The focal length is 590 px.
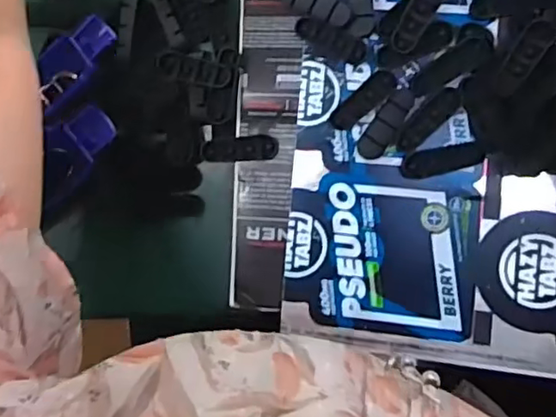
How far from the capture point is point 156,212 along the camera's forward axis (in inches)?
15.77

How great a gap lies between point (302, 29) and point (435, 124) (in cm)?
10.0

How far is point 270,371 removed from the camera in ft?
0.980

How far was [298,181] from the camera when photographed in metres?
0.380

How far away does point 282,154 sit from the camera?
14.95 inches

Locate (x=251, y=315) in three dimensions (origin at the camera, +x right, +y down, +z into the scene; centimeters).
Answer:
(-1.8, 6.8, 39.3)

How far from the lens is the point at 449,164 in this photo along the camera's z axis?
0.366 metres

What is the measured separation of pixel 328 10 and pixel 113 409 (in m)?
0.248

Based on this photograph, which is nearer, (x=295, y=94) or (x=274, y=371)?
(x=274, y=371)

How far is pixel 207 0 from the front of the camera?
0.368 meters

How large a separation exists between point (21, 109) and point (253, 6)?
16.7 cm

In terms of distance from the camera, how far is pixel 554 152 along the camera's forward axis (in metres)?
0.359

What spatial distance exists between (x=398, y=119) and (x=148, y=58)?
163 mm

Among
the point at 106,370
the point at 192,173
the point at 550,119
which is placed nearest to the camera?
the point at 106,370

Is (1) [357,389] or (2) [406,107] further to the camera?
(2) [406,107]

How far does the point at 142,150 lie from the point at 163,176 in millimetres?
23

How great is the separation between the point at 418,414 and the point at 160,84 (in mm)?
241

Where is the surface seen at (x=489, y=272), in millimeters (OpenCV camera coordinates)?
(127, 38, 374)

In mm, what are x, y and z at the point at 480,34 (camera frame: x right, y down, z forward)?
(120, -104, 353)

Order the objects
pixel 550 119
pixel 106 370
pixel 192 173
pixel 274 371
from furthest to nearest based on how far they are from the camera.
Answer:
pixel 192 173 → pixel 550 119 → pixel 274 371 → pixel 106 370

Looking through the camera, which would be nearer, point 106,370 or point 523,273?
point 106,370

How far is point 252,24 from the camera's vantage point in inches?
14.81

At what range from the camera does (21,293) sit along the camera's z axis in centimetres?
26.2
